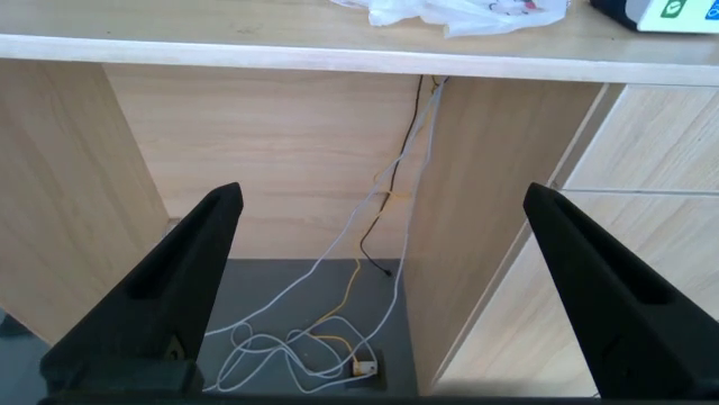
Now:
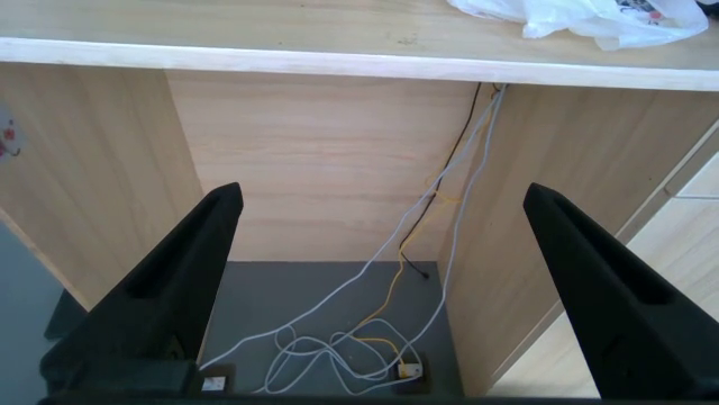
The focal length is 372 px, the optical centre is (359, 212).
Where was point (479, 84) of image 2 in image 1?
[420, 79]
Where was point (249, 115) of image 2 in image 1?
[194, 111]
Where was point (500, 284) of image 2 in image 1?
[442, 280]
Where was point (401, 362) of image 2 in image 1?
[355, 360]
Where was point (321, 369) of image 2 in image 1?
[275, 367]
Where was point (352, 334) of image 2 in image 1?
[309, 332]
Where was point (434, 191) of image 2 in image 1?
[386, 188]
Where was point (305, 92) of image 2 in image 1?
[246, 89]
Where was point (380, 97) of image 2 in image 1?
[322, 93]
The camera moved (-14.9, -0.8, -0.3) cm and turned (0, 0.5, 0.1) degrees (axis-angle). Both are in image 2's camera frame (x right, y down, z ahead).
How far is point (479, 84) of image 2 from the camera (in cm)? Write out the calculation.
In image 1: (420, 79)
Lens distortion: small
With the camera's turn undone = (420, 79) rotated by (0, -0.5, -0.1) degrees = (416, 79)
Shift in x = 416 - 479 = -63 px
Pixels from centre = 416 - 359 = 57 px
Depth = (focal length * move right - pixels from centre * move ahead) / shift = (372 * (-14.9) - 57 * (-0.3)) / (-63) = (-5542.8 - (-17.1)) / (-63) = -5525.7 / (-63) = 87.7 cm
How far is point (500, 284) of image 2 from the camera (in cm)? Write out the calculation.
In image 1: (442, 280)
Lens distortion: small
With the camera's turn undone = (442, 280) rotated by (0, -0.5, -0.1) degrees = (439, 280)
Shift in x = 439 - 500 = -61 px
Pixels from centre = 439 - 359 = 80 px
Depth = (focal length * move right - pixels from centre * move ahead) / shift = (372 * (-14.9) - 80 * (-0.3)) / (-61) = (-5542.8 - (-24)) / (-61) = -5518.8 / (-61) = 90.5 cm
